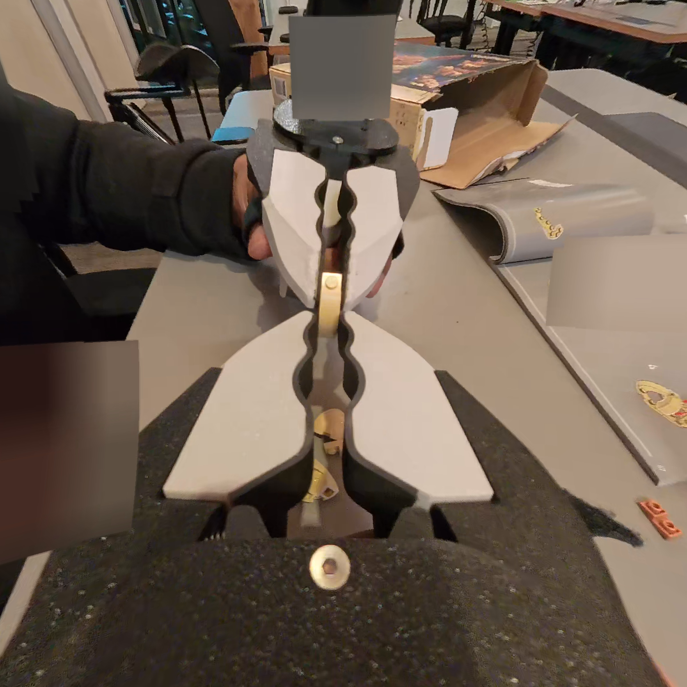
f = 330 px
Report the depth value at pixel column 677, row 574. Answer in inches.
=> approximately 6.3 in
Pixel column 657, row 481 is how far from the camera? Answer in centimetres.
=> approximately 18.3 cm
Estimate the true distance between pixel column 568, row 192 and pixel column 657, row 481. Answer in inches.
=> approximately 9.6 in
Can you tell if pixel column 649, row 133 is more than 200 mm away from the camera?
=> yes
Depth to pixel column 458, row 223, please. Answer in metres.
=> approximately 0.346 m
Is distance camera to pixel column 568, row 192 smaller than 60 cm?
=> yes
